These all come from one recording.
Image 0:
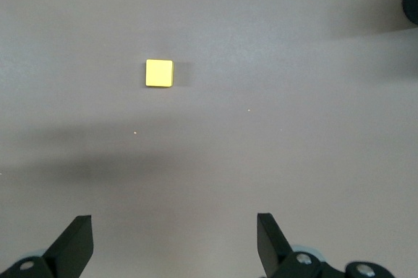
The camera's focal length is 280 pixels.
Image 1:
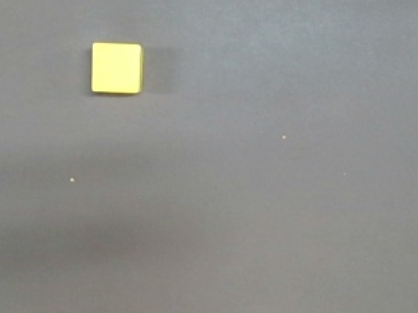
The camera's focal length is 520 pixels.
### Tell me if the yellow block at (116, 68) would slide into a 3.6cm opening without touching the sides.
No.

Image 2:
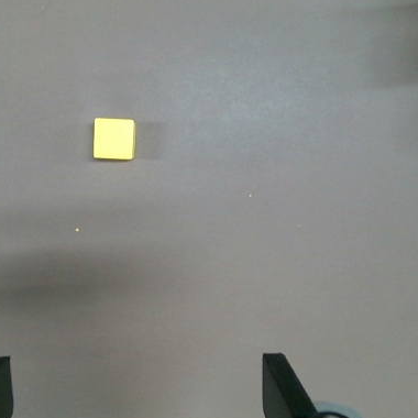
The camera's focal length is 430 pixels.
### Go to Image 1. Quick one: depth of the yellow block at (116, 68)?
52.7cm.

